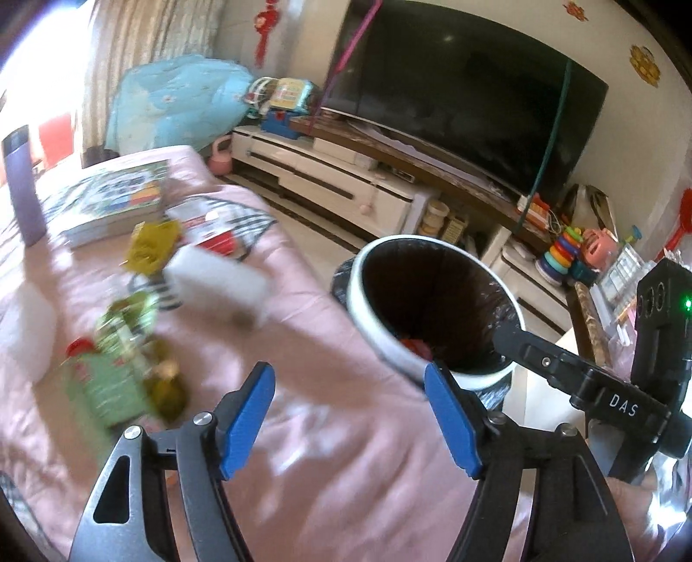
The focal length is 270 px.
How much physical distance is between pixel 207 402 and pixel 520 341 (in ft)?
0.68

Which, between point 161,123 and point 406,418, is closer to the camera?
point 406,418

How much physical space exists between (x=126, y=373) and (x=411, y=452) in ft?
0.66

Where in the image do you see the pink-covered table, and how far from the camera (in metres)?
[303,346], 0.209 metres

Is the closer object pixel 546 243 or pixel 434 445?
pixel 434 445

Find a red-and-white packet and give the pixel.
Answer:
(208, 229)

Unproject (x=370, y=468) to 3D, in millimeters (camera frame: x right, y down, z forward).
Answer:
(14, 117, 155)

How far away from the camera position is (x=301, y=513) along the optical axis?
12.4 centimetres

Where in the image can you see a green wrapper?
(117, 381)

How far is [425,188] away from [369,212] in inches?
10.38

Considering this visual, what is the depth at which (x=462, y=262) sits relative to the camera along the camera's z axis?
0.33 meters

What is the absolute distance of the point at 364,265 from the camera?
278 mm

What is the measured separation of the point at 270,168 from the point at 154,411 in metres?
1.41

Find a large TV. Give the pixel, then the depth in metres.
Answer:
(467, 87), 0.765 metres

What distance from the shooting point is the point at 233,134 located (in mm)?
1269

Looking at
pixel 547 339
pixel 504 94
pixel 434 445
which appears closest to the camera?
pixel 434 445

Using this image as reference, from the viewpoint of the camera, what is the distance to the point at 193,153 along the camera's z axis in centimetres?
44.3

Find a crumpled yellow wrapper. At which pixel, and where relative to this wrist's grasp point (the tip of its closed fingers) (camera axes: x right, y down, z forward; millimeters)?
(154, 249), offset (-184, -79, 68)

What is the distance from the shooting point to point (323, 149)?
3.575 feet

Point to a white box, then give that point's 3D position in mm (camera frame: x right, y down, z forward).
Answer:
(221, 285), at (-91, -7, 173)

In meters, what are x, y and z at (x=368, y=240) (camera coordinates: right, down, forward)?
(0.083, -0.256, 1.198)

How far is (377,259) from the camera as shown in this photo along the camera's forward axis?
1.021ft

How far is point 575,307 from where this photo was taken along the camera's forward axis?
546mm
